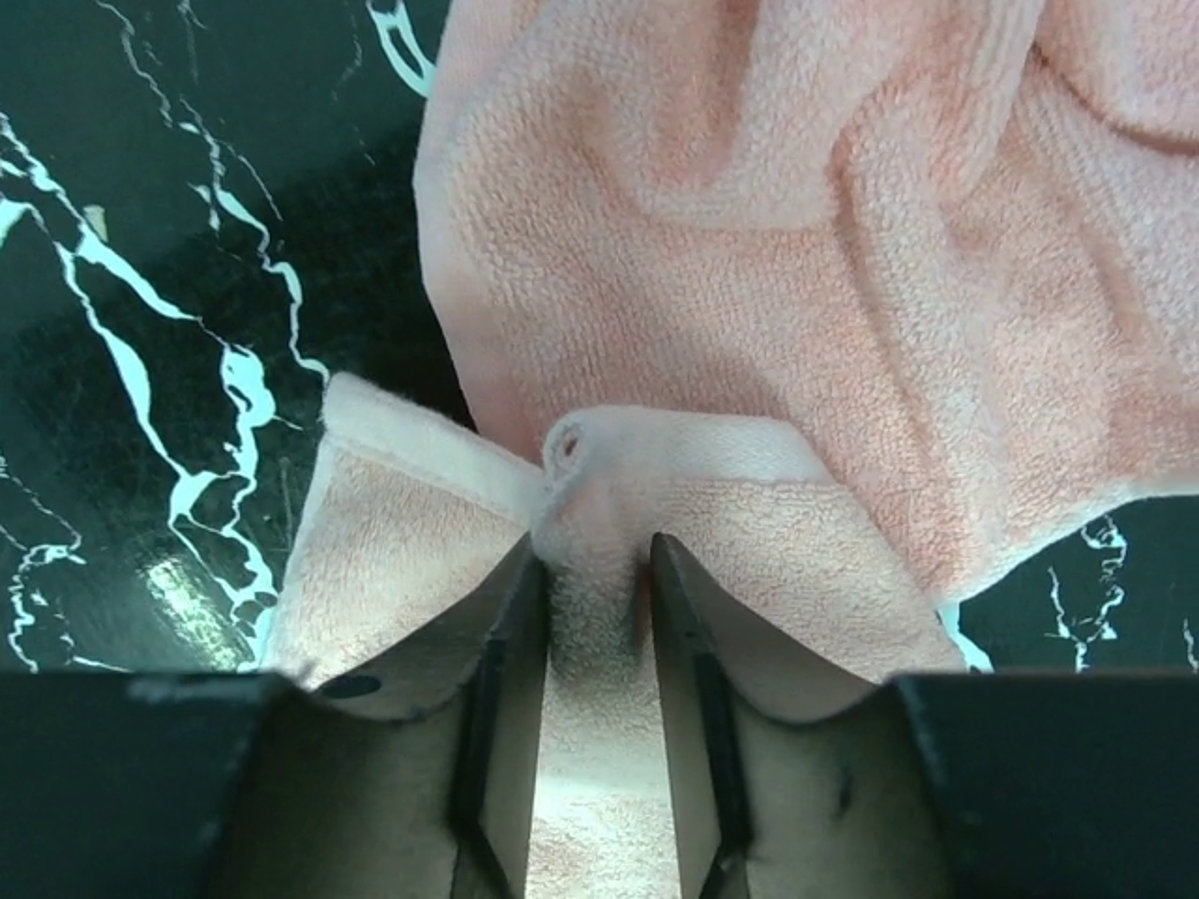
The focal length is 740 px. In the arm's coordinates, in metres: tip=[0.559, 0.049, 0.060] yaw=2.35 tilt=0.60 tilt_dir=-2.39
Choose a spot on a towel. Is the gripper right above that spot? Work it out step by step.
Towel: pixel (814, 285)
Spot straight below the gripper: (598, 553)
Error right in the picture ≈ 0.047 m
Error up in the picture ≈ 0.052 m
Picture right, in the arm's axes = (cos(yaw), sin(yaw)) = (cos(2.35), sin(2.35)) = (-0.703, 0.711)
Picture up, in the arm's axes = (-sin(yaw), cos(yaw)) = (-0.711, -0.703)
Move = error right × picture right + error up × picture up = 0.047 × (-0.703, 0.711) + 0.052 × (-0.711, -0.703) = (-0.070, -0.003) m
New position = tip + move = (0.559, 0.049) + (-0.070, -0.003) = (0.489, 0.046) m
Distance to move = √((-0.070)² + (-0.003)²) = 0.070 m
Lined up (within 0.02 m)? 0.070 ≥ 0.02, so no
